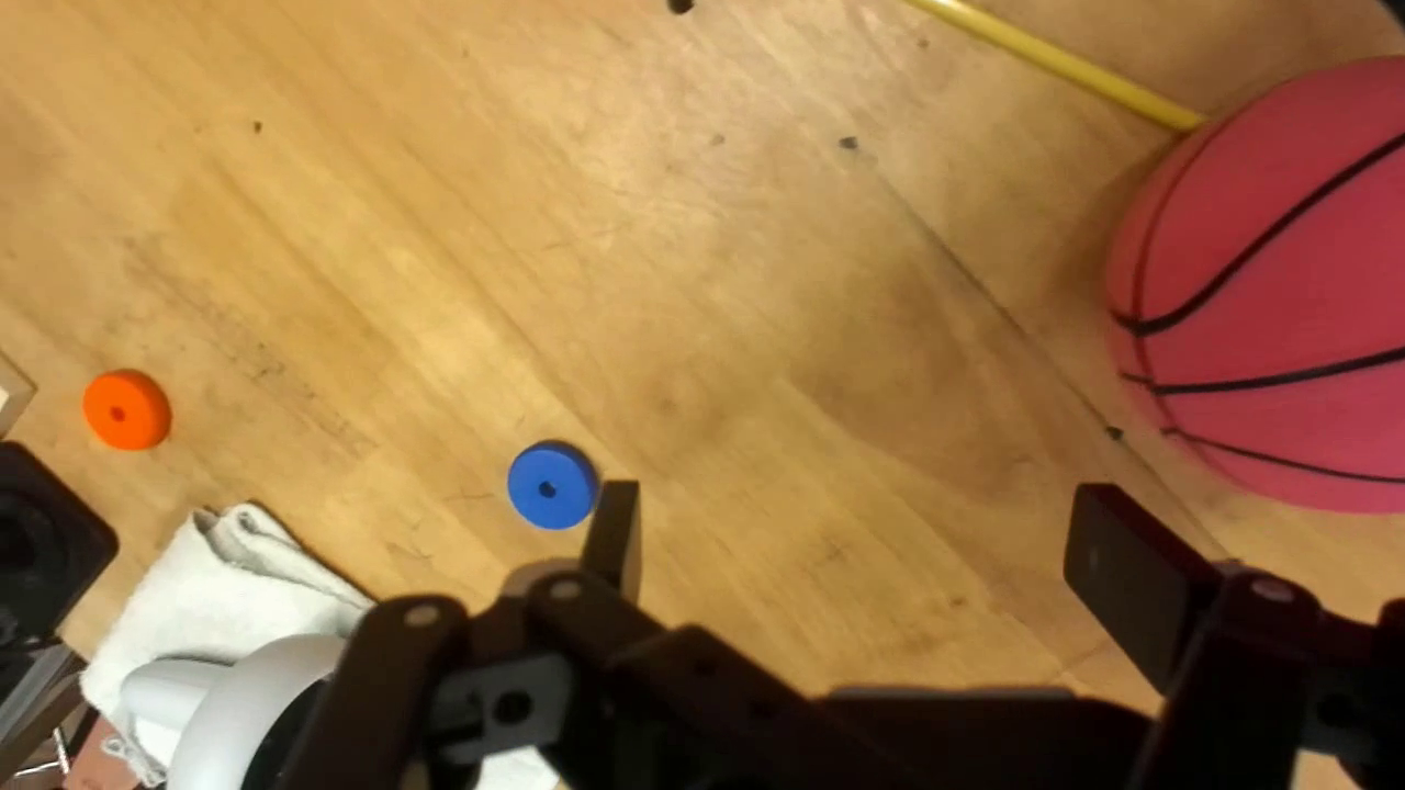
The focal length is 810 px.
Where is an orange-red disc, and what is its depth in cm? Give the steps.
Position in the image: (124, 398)
Edge pixels: (83, 409), (169, 409)
Size in the image = 169 - 83 = 86 px
Physical size ~ 3.9 cm
Distance from the camera = focal length * physical size / size in the image = 810 * 3.9 / 86 = 36.7 cm
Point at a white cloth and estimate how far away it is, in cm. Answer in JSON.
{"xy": [236, 590], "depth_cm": 36.8}
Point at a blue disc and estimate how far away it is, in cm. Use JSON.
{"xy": [553, 484], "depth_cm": 33.4}
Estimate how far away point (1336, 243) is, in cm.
17.4
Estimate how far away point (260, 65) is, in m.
0.318
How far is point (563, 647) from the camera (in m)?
0.106
